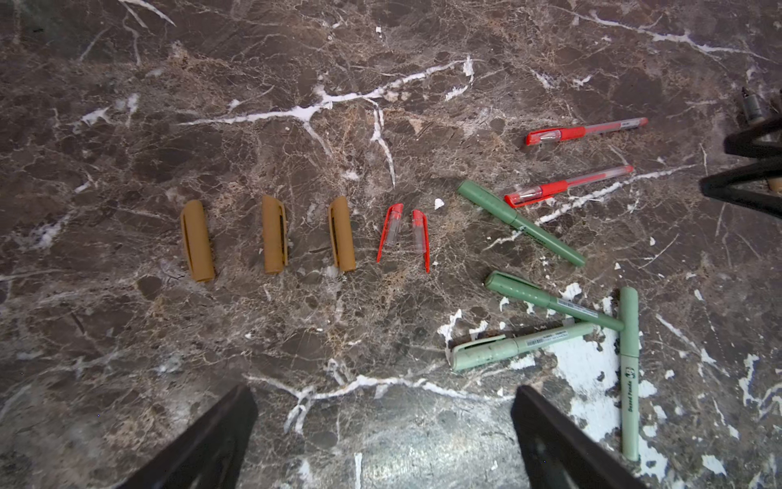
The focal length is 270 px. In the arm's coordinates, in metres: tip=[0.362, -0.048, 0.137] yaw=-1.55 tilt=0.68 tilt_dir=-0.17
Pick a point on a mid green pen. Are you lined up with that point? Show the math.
Mid green pen: at (482, 197)
Where the gripper would land, going straight down: (353, 346)
Offset right in the image ≈ 0.113 m
Offset up in the image ≈ 0.118 m
Image right, in the arm's axes = (cos(yaw), sin(yaw)) = (cos(-1.55), sin(-1.55)) = (0.021, -1.000)
Image up, in the arm's axes = (-sin(yaw), cos(yaw)) = (1.000, 0.021)
Move = offset right × image right + offset up × image up = 0.113 × (0.021, -1.000) + 0.118 × (1.000, 0.021) = (0.120, -0.111) m
Goal = tip + move = (0.362, -0.048) + (0.120, -0.111) = (0.482, -0.159) m
Distance to move = √(0.120² + (-0.111)²) = 0.163 m
Lined up (within 0.02 m)? 0.163 ≥ 0.02, so no
